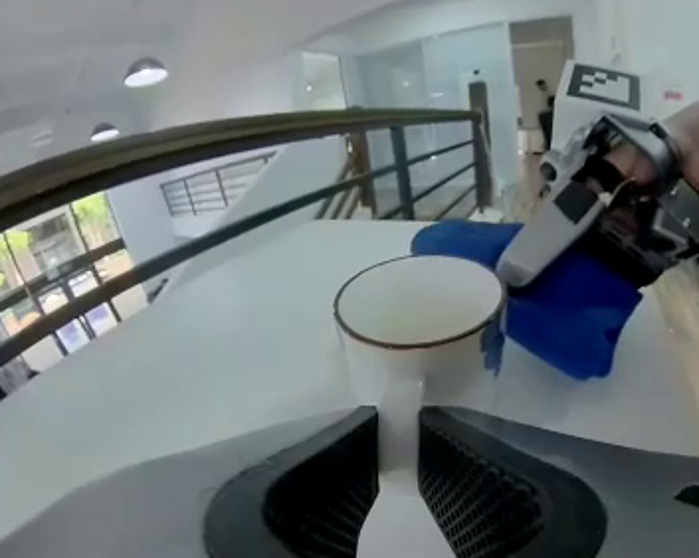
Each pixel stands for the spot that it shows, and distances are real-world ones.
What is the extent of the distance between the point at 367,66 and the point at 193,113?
3120 millimetres

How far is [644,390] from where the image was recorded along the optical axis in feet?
0.48

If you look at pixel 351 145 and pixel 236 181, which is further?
pixel 236 181

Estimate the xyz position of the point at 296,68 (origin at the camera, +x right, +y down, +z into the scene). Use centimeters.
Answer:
(-80.8, -286.5, 357.8)

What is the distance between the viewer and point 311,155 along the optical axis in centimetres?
295.7

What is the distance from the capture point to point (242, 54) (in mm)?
3513

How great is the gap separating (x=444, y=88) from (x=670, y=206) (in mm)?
5129

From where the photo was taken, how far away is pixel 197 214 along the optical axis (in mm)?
5921

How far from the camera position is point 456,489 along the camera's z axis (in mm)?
79

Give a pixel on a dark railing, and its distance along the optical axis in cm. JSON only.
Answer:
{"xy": [145, 153], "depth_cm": 51.4}

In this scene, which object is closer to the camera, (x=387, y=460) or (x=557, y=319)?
(x=387, y=460)

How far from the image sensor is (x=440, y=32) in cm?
359.7

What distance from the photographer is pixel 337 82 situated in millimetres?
4641

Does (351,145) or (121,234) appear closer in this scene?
(351,145)

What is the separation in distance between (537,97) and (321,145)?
3.42m

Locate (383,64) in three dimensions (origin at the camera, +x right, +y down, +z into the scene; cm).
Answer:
(47.9, -364.6, 435.8)

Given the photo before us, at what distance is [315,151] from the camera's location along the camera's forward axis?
3019 millimetres

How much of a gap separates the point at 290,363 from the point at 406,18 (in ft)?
15.10
